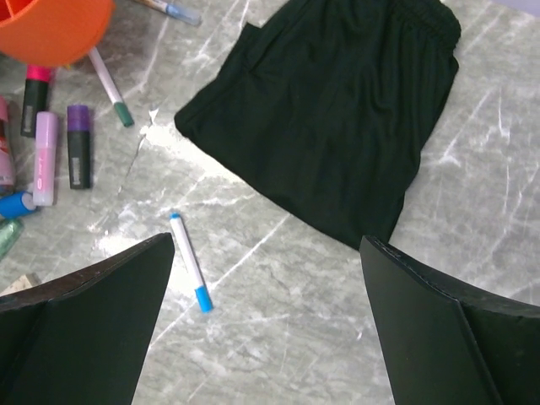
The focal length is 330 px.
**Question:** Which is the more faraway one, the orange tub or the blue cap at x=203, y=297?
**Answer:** I'd go with the blue cap.

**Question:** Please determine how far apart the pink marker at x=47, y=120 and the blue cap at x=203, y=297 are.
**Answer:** Around 294mm.

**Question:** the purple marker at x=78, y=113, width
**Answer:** Approximately 26mm.

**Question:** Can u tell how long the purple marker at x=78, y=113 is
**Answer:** I make the purple marker at x=78, y=113 about 105mm.

